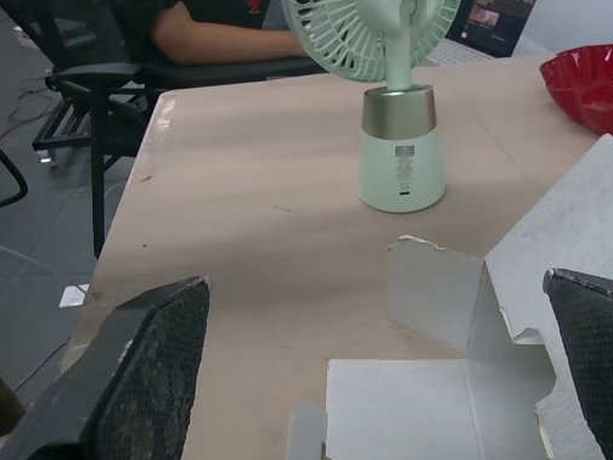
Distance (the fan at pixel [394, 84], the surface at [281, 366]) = 22 centimeters
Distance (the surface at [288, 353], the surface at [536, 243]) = 18 centimeters
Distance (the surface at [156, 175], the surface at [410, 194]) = 27 centimeters
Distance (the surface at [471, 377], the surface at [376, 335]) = 7 centimeters
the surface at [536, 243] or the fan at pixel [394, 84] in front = The surface at [536, 243]
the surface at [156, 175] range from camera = 50 centimeters
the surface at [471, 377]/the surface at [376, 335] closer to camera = The surface at [471, 377]
